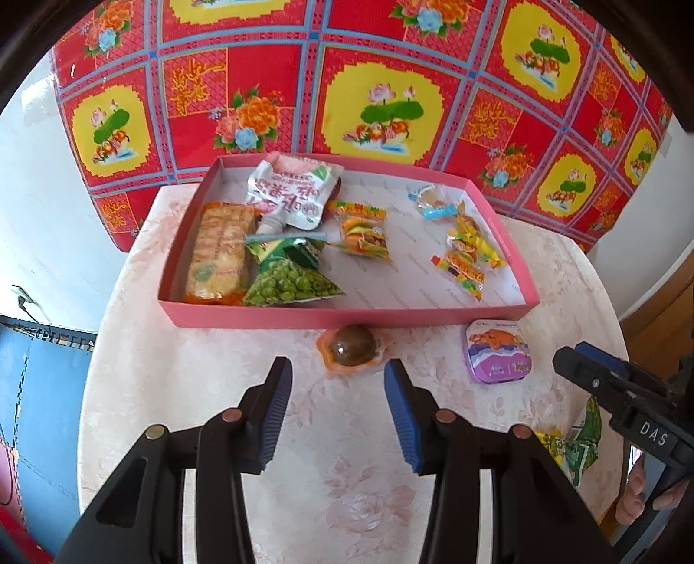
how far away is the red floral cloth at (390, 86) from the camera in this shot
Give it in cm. ~17.9 cm.
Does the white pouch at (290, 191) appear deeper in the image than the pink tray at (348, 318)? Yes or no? Yes.
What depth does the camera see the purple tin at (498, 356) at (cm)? ~15.5 cm.
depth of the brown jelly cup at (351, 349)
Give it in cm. ~14.9 cm.
